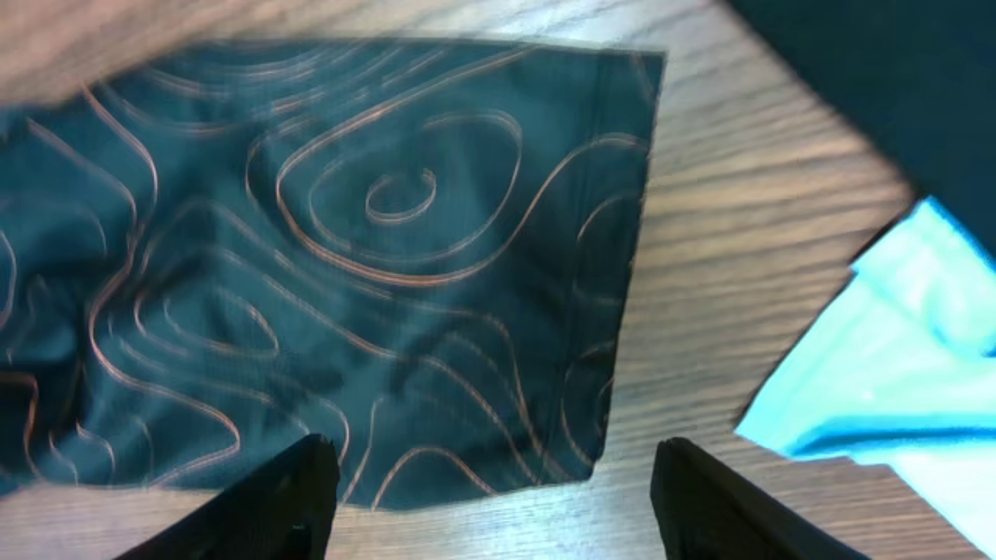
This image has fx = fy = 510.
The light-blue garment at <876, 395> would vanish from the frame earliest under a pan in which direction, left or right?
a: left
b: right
a
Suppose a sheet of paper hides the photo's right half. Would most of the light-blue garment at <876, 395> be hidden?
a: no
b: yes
b
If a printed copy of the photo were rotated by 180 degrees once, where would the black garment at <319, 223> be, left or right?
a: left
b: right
b
